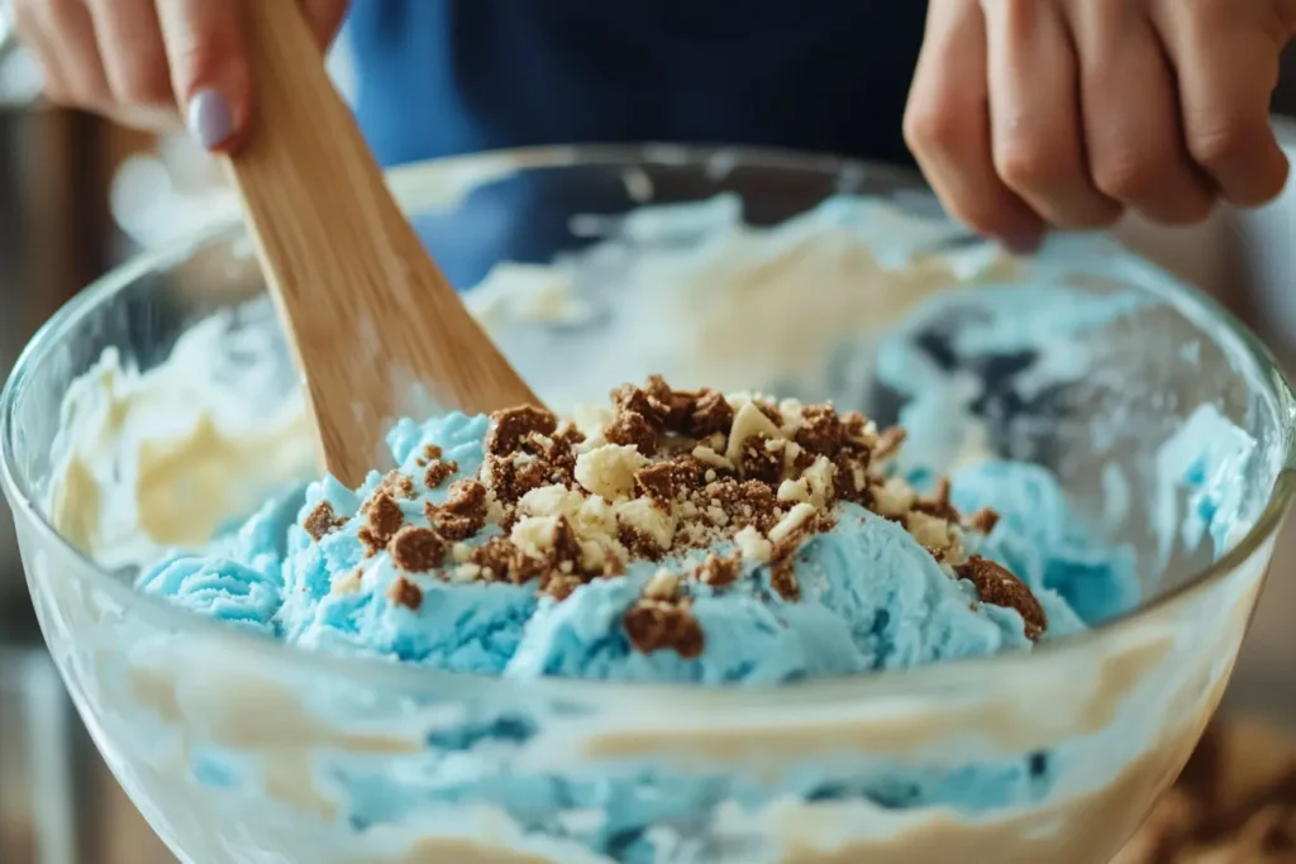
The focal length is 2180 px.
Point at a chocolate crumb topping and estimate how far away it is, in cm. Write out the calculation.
Pixel: (668, 500)
Endpoints: (317, 521), (985, 510)
Span in pixels = sqrt((985 - 317)**2 + (521 - 510)**2) = 668 px
True span ~ 12.7 cm
Depth = focal length * true span / span in pixels = 2180 * 12.7 / 668 = 41.4 cm
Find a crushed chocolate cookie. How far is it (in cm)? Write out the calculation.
Pixel: (1005, 592)
Endpoints: (967, 559), (1047, 628)
Span in pixels = sqrt((1047 - 967)**2 + (628 - 559)**2) = 106 px
True span ~ 2.0 cm
Depth = focal length * true span / span in pixels = 2180 * 2.0 / 106 = 41.1 cm
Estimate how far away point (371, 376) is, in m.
0.471
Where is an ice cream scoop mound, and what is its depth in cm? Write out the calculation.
Pixel: (629, 548)
Endpoints: (162, 563), (1119, 572)
Span in pixels = sqrt((1119 - 162)**2 + (572 - 563)**2) = 957 px
True span ~ 17.7 cm
Depth = focal length * true span / span in pixels = 2180 * 17.7 / 957 = 40.3 cm
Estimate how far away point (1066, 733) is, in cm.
35.9
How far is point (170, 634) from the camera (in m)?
0.355
